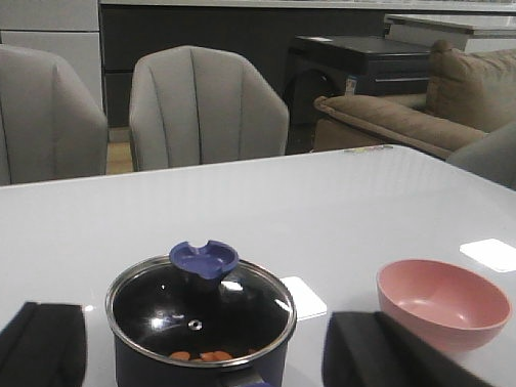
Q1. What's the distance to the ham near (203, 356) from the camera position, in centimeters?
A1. 40.0 centimeters

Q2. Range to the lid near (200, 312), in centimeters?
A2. 43.5 centimeters

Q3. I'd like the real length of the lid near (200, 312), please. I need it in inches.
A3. 6.6 inches

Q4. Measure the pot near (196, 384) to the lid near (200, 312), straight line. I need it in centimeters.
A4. 6.4 centimeters

